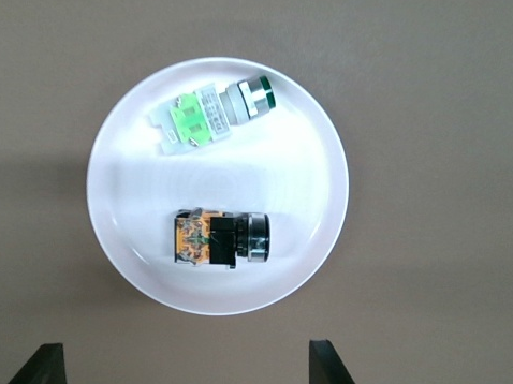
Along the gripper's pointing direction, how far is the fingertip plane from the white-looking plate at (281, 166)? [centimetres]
15.1

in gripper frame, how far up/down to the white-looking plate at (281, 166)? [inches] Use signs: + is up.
2.6

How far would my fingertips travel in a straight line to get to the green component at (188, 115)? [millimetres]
156

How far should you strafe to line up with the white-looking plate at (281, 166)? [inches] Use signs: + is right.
2.5

